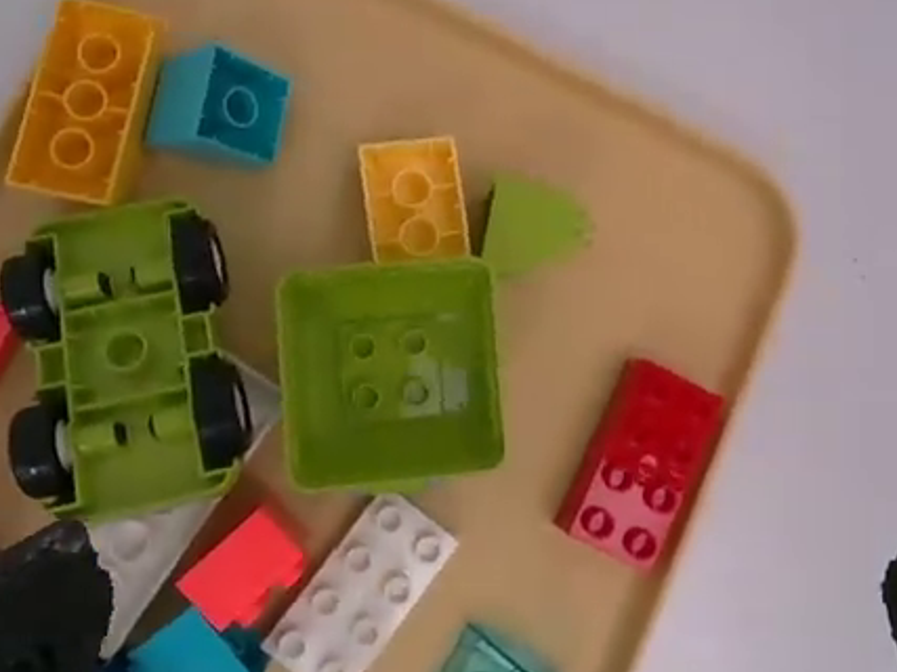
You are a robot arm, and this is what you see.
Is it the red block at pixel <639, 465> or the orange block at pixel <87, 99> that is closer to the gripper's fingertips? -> red block
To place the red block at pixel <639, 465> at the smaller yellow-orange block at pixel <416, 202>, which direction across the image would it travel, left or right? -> left
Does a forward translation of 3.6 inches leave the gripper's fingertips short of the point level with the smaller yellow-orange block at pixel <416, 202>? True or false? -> True
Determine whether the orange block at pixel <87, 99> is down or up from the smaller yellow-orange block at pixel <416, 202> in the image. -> up
